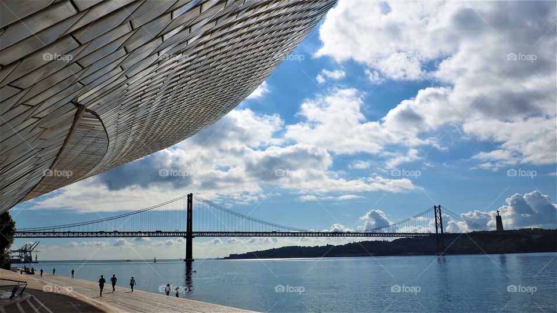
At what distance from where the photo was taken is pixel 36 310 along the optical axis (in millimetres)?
17000

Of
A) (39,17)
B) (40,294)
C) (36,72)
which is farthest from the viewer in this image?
(40,294)

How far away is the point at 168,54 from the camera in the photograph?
14414 millimetres

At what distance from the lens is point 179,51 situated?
15.2 m

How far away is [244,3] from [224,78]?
42.4ft

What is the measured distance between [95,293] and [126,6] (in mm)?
29056

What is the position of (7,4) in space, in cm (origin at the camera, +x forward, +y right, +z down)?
(577, -344, -194)

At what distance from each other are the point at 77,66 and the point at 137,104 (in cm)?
1082

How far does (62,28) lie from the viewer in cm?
705

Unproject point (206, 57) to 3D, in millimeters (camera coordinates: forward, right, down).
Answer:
(18859, -3003, -4137)

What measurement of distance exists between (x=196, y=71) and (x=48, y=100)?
1087cm

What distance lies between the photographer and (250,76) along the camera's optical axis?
1259 inches

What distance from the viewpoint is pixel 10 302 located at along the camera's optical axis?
739 inches

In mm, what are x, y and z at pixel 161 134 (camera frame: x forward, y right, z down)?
(37500, -9712, -1799)

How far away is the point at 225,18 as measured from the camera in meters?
14.8

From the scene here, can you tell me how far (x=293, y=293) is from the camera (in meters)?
52.5

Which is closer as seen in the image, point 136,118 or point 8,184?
point 8,184

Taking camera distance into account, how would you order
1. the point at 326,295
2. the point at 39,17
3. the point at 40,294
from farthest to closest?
the point at 326,295, the point at 40,294, the point at 39,17

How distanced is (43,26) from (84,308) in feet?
50.7

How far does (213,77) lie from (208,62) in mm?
4299

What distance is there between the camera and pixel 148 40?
1061 centimetres

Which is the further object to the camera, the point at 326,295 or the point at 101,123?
the point at 326,295

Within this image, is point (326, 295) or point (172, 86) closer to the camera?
point (172, 86)
